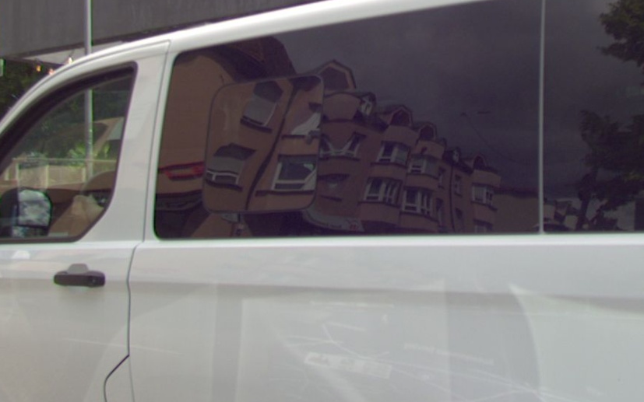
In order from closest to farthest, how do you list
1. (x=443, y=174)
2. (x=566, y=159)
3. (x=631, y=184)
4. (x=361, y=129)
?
1. (x=631, y=184)
2. (x=566, y=159)
3. (x=443, y=174)
4. (x=361, y=129)

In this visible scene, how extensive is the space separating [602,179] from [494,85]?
0.33 metres

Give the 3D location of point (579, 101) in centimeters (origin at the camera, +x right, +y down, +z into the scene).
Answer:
(52, -19, 152)

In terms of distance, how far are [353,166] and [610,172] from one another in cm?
65

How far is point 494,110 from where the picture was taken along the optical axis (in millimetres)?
1664

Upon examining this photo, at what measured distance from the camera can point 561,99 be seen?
1537 millimetres

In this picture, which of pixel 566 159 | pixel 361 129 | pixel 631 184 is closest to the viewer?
pixel 631 184

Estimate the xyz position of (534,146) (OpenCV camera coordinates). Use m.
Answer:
(0.45, -0.11, 1.59)

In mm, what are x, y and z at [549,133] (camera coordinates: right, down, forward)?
(477, -137, 1582)

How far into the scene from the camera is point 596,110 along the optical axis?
60.7 inches

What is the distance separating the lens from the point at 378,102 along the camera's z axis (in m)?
1.85

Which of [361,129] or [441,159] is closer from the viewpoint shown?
[441,159]

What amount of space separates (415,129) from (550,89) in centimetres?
33

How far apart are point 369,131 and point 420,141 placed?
0.20 m

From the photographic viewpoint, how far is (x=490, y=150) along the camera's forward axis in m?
1.65

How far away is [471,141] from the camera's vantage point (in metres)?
1.67

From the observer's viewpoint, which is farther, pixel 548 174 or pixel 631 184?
pixel 548 174

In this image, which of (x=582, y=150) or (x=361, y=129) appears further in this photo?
(x=361, y=129)

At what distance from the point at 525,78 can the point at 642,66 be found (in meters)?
0.25

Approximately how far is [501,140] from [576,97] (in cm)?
18

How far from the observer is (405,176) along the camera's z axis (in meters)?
1.91

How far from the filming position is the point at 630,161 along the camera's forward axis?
1.45m

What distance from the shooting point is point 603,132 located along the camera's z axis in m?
1.35
